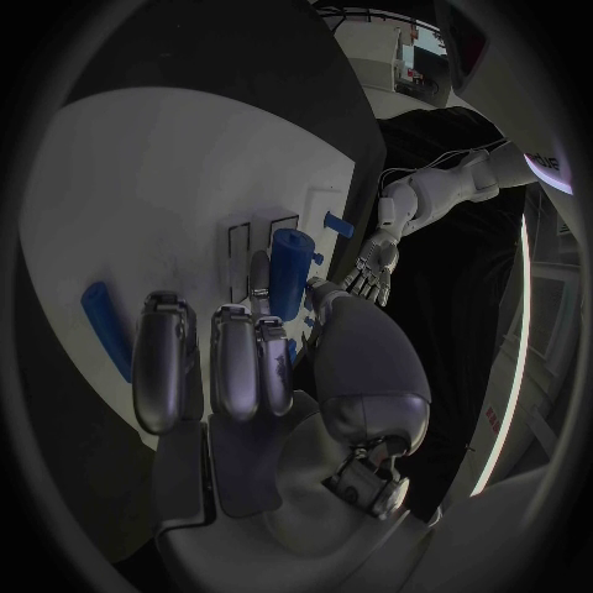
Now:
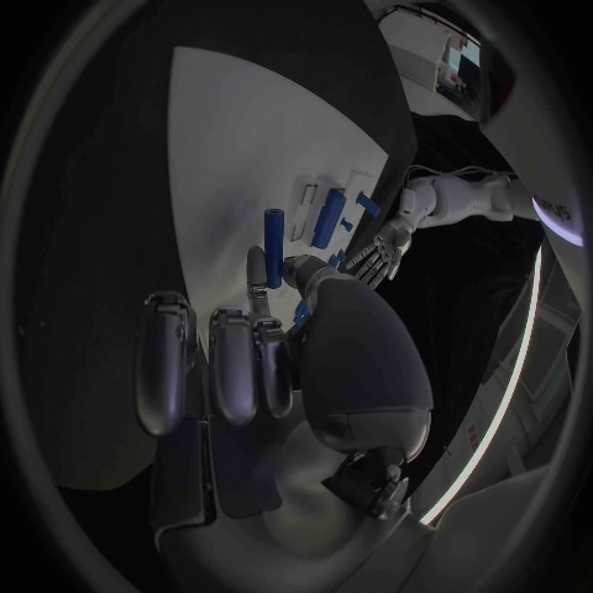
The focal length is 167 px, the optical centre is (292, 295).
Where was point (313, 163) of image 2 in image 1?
[241, 191]
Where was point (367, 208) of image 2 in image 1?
[339, 230]
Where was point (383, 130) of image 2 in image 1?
[343, 133]
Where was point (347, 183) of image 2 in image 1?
[305, 206]
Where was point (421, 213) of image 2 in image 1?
[404, 219]
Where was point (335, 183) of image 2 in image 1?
[287, 210]
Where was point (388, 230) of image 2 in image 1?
[370, 249]
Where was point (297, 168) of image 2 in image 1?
[213, 205]
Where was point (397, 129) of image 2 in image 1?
[360, 131]
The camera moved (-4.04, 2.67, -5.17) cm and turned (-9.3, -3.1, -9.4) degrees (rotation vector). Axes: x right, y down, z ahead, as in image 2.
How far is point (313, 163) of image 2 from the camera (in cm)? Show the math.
Same point in image 1: (241, 191)
Lens distortion: too large to triangulate
Estimated depth: about 14.8 cm
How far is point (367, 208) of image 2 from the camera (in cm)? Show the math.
Same point in image 1: (339, 230)
Lens distortion: too large to triangulate
Estimated depth: about 25.8 cm
